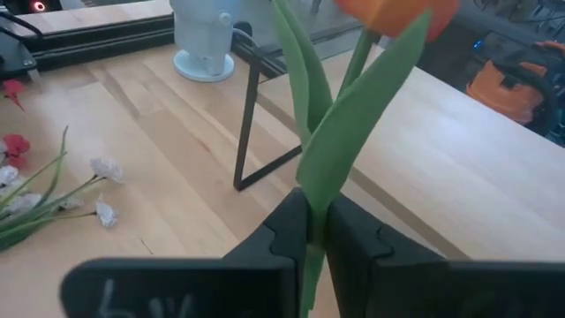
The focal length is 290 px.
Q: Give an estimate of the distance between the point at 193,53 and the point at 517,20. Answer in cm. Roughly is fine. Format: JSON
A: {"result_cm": 272}
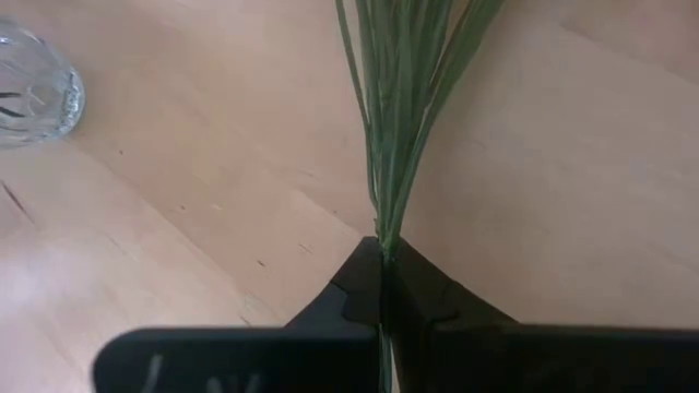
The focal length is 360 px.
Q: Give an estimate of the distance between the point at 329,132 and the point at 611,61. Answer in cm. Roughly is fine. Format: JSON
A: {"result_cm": 9}
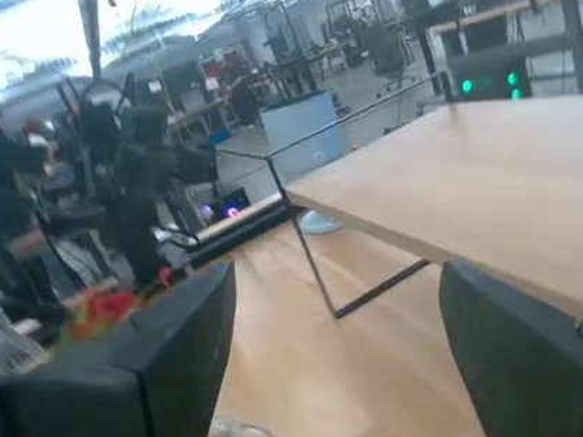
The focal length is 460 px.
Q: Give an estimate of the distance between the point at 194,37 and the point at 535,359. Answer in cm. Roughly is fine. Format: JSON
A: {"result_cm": 477}
